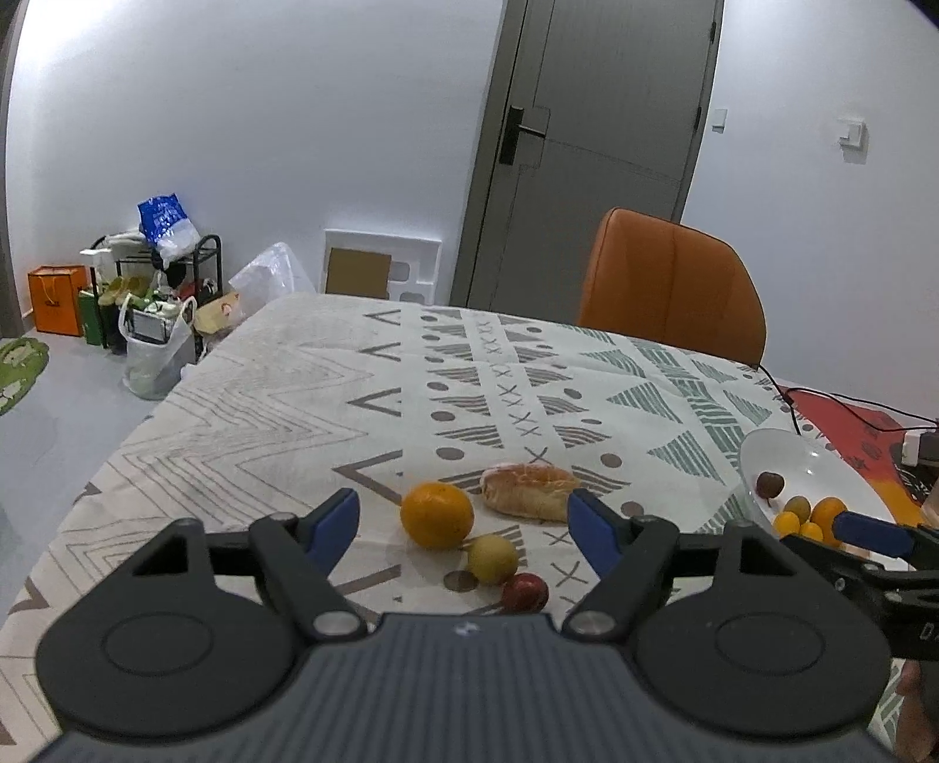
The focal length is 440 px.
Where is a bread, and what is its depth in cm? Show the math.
Pixel: (533, 491)
Edge pixels: (525, 517), (532, 464)
Apparent size = sqrt((532 - 525)^2 + (517 - 464)^2) = 53 px
Physical size: about 3.3 cm
Depth = focal length * physical size / apparent size = 440 * 3.3 / 53 = 27.4 cm
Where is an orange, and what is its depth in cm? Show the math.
Pixel: (435, 509)
Edge pixels: (399, 516), (473, 516)
Apparent size = 473 - 399 = 74 px
Physical size: about 3.9 cm
Depth = focal length * physical size / apparent size = 440 * 3.9 / 74 = 23.2 cm
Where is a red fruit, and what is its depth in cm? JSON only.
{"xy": [523, 591], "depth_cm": 19.3}
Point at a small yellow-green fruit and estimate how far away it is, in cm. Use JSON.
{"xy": [493, 557], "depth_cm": 20.6}
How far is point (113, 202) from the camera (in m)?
1.35
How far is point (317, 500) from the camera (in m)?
0.24
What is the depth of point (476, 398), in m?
0.36
